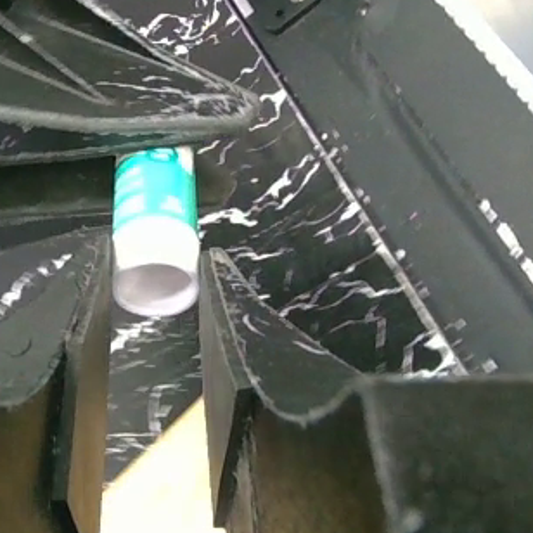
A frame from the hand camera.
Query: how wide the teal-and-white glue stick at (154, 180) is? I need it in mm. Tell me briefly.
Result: The real-world width of the teal-and-white glue stick at (154, 180) is close to 18 mm.
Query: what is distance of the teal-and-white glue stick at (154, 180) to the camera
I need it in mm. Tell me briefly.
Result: The teal-and-white glue stick at (154, 180) appears at a camera distance of 152 mm.
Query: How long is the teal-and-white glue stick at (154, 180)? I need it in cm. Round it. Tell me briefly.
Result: The actual length of the teal-and-white glue stick at (154, 180) is close to 4 cm.
